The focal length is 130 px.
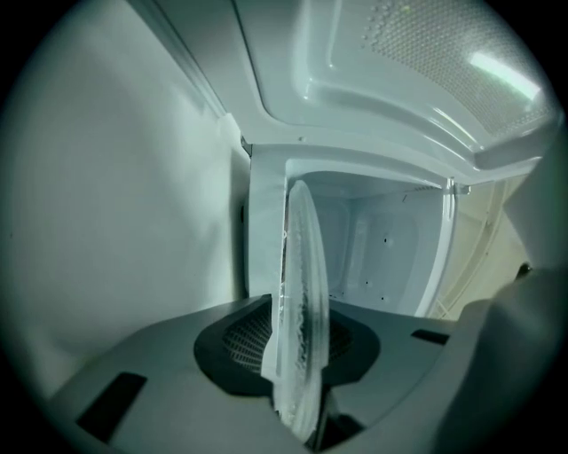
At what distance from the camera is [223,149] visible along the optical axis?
3.63 inches

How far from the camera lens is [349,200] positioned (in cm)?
32.9

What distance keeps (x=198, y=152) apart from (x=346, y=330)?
0.128 meters

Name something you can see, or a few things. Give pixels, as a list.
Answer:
- glass turntable plate (302,267)

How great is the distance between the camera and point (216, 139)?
3.19 inches

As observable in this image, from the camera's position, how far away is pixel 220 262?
0.101 m

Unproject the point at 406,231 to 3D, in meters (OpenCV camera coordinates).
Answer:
(0.181, 0.006, 0.159)

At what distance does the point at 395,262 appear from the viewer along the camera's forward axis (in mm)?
189

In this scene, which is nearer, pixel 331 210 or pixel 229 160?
pixel 229 160

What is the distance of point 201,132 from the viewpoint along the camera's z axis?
6.5 centimetres

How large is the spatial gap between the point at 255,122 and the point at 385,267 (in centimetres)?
29.6

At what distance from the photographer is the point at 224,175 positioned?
0.324 ft

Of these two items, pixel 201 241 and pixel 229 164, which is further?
pixel 229 164

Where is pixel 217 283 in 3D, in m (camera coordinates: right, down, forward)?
(-0.054, 0.045, 0.096)

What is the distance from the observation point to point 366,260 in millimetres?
290

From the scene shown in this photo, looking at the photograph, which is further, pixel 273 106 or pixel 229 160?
pixel 229 160

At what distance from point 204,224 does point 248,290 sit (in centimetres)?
6.7

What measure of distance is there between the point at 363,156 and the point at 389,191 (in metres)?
0.144
